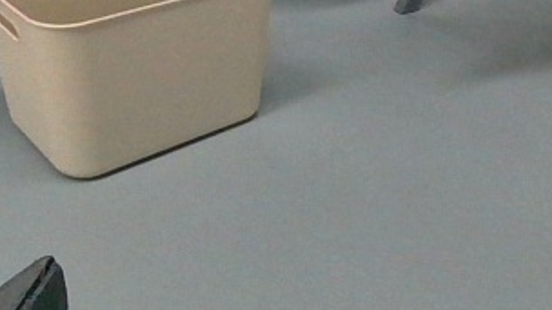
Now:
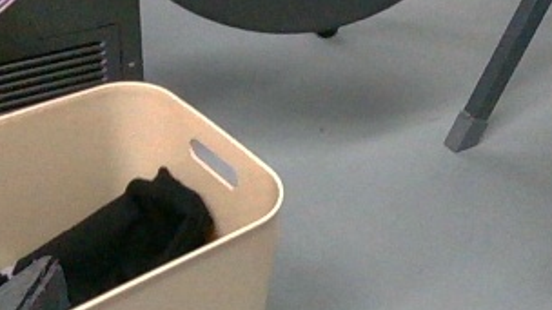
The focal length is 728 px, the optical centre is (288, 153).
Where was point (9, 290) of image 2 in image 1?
on the gripper
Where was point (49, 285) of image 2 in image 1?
on the gripper
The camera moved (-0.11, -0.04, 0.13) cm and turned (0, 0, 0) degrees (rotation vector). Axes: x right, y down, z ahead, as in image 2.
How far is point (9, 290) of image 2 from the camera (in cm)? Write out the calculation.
Same point in image 1: it moves with the camera, so can't triangulate
Estimated depth: about 8.9 cm
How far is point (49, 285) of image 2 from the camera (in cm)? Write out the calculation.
Same point in image 1: it moves with the camera, so can't triangulate
Estimated depth: about 9.5 cm
